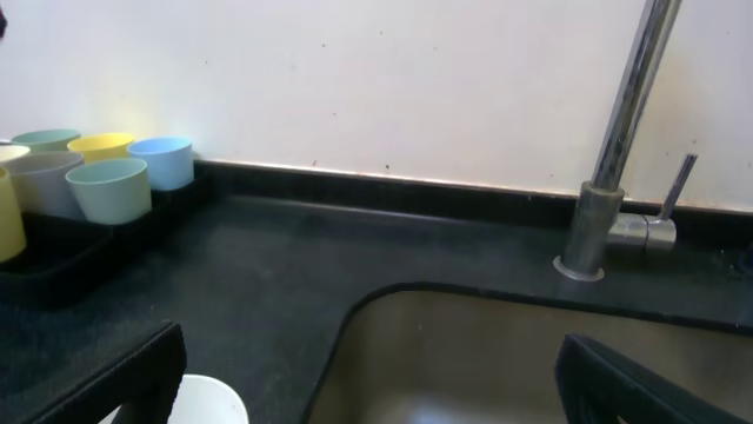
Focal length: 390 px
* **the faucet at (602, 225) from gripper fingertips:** 332 mm
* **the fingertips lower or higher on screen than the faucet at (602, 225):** lower
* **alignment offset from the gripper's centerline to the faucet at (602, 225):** right 207 mm, down 102 mm
